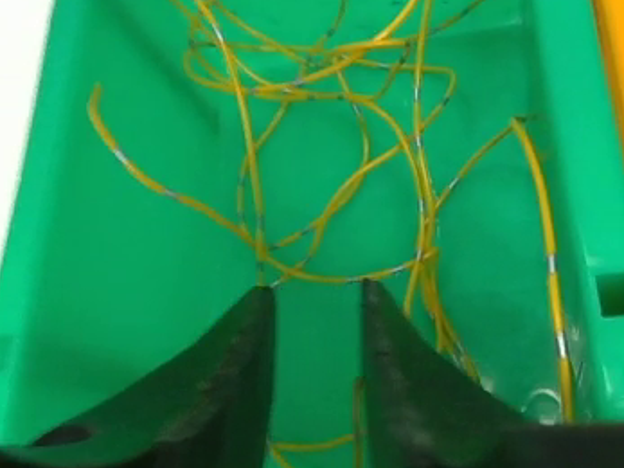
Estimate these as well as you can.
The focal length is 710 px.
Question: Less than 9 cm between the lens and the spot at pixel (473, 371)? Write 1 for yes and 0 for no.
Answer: 0

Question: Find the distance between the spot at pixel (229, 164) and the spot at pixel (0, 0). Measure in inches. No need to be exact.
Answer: Straight line: 6 in.

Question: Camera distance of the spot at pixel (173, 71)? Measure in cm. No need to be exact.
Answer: 20 cm or so.

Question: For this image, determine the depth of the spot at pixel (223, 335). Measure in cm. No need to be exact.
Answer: Maybe 11 cm.

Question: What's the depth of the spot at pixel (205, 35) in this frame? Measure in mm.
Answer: Approximately 208 mm.

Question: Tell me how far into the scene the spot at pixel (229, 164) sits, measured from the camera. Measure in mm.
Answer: Its depth is about 223 mm.

